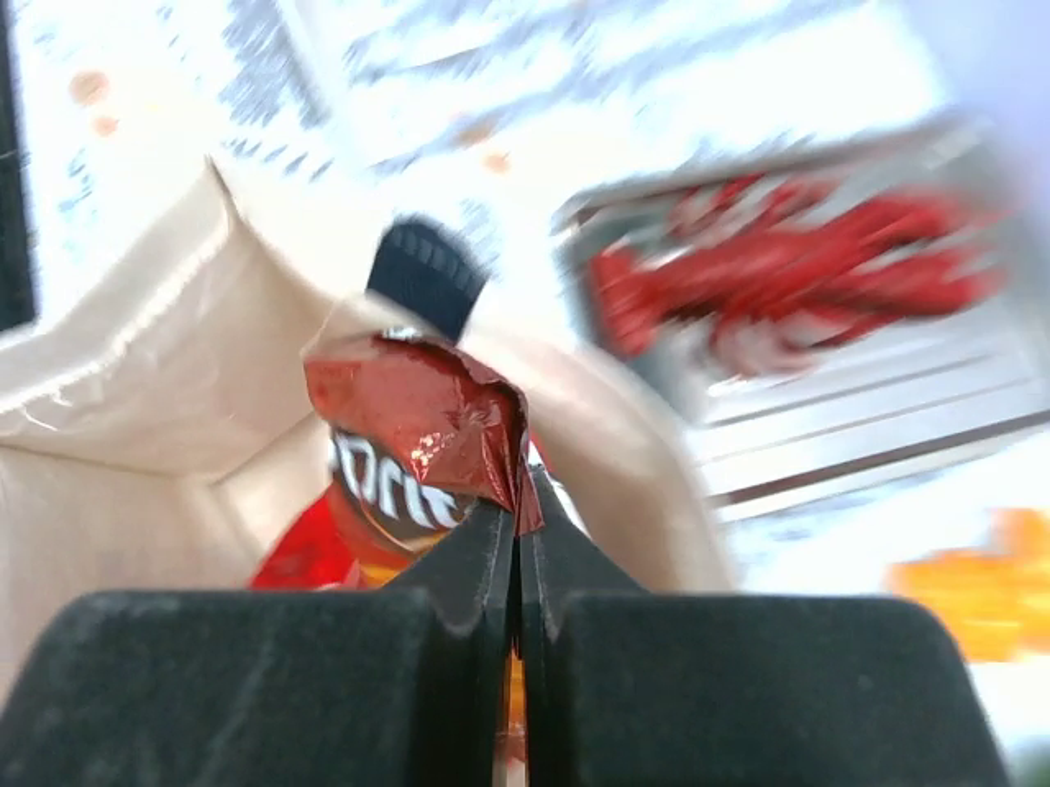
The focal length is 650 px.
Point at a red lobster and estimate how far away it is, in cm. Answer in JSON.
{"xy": [789, 287], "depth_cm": 45.1}
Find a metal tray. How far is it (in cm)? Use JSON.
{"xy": [916, 397], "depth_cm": 46.8}
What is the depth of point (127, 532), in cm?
29.7
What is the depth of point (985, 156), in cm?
49.8
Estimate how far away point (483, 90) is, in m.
0.528
